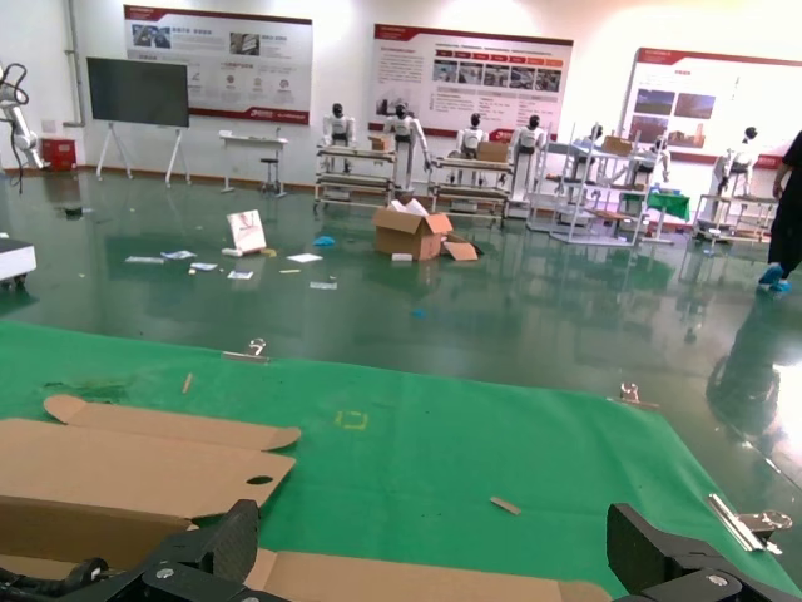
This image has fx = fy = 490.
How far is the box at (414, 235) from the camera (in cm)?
448.7
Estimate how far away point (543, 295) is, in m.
3.601
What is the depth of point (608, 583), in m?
0.423
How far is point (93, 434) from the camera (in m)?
0.537
